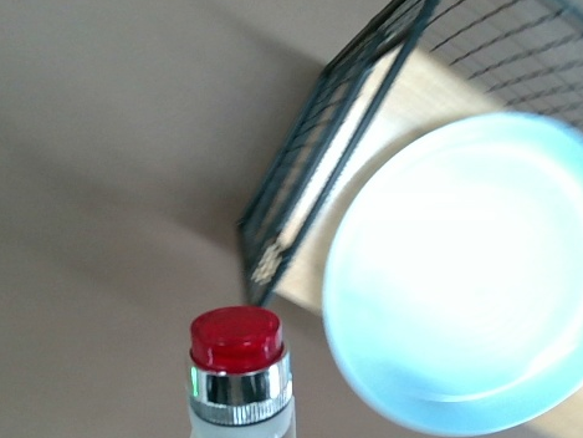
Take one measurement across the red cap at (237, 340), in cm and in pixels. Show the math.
Actual span ≈ 2.2 cm
Endpoints: (192, 340), (281, 340)
Span in pixels = 281 − 192 = 89 px
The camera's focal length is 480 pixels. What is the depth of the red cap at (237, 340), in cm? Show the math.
Distance = focal length × actual span ÷ span in pixels = 480 × 2.2 ÷ 89 = 11.9 cm
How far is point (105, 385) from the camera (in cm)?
45.6
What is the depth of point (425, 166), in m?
0.27
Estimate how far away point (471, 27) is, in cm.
40.0
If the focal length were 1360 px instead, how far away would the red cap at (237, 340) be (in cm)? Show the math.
Distance = focal length × actual span ÷ span in pixels = 1360 × 2.2 ÷ 89 = 33.6 cm
